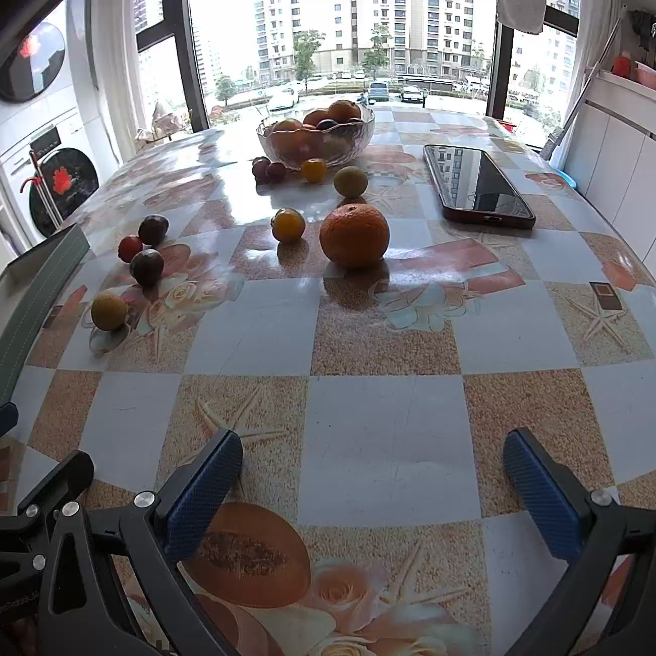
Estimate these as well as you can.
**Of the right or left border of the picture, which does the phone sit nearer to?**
right

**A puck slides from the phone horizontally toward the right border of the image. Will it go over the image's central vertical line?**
no

